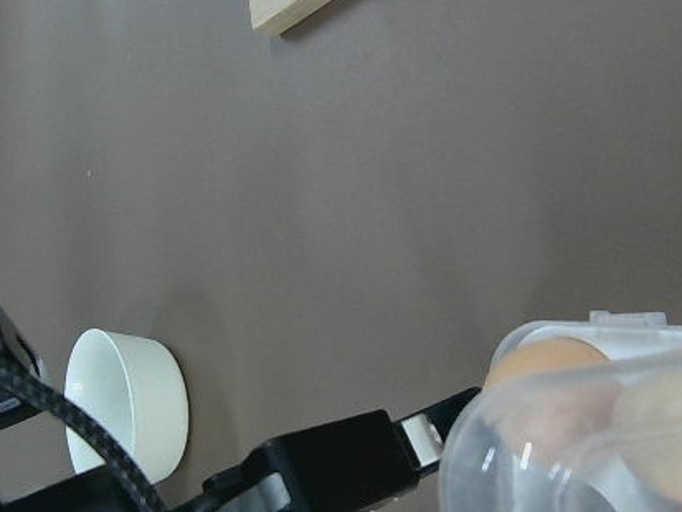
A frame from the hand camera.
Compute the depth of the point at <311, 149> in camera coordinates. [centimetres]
41.4 cm.
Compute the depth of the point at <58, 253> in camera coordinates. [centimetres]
71.4 cm.
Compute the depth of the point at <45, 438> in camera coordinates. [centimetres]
74.0 cm.
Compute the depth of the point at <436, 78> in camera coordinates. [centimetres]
34.2 cm.
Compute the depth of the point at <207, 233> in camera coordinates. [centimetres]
50.1 cm.
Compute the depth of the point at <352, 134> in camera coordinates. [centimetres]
38.8 cm.
